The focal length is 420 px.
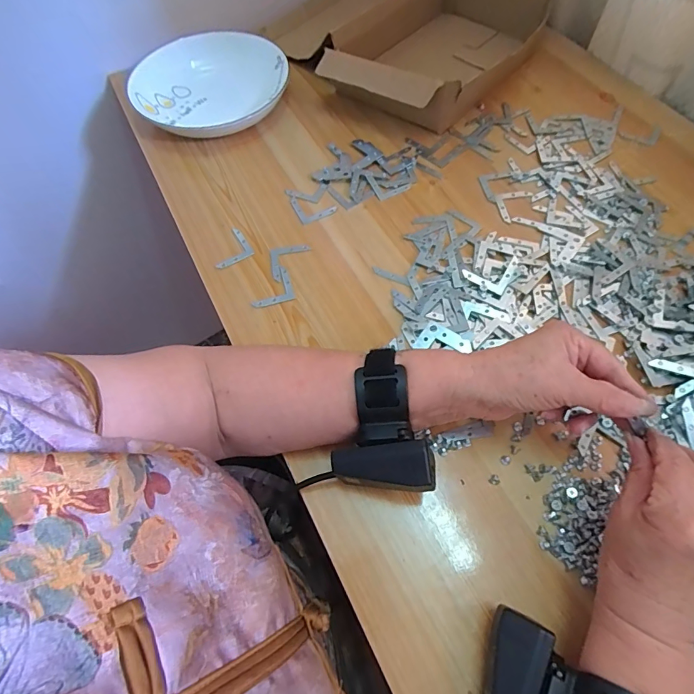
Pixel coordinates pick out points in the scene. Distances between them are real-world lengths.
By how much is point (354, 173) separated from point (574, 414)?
0.349 metres

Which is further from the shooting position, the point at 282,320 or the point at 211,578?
the point at 282,320

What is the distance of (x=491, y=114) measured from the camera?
0.541 m

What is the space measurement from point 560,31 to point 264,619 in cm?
85.2

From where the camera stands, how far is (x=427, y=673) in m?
0.274

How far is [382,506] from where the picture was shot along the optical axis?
318mm

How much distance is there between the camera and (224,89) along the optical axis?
1.907 feet

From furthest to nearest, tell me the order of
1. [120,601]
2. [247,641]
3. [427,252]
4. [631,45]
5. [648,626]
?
[631,45] → [427,252] → [648,626] → [247,641] → [120,601]

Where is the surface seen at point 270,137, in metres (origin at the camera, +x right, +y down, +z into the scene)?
(-0.095, -0.261, 0.525)

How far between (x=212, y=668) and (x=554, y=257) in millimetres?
420

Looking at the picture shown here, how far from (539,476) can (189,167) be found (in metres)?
0.498

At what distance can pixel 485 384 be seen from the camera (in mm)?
274

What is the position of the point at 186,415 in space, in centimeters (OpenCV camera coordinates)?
(-10.5, 4.5, 27.5)

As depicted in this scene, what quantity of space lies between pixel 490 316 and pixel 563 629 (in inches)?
9.33

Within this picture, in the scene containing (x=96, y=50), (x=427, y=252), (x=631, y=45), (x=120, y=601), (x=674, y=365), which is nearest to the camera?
(x=120, y=601)

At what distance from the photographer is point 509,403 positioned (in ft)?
0.900

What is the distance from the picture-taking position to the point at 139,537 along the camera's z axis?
17.7 centimetres

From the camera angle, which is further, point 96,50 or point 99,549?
point 96,50

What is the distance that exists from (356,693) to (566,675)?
20.7 cm

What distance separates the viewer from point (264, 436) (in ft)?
1.008

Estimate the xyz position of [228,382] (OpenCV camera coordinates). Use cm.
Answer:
(-8.5, 2.6, 30.4)

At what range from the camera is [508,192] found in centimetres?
47.0

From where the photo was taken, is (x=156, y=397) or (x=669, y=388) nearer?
(x=156, y=397)
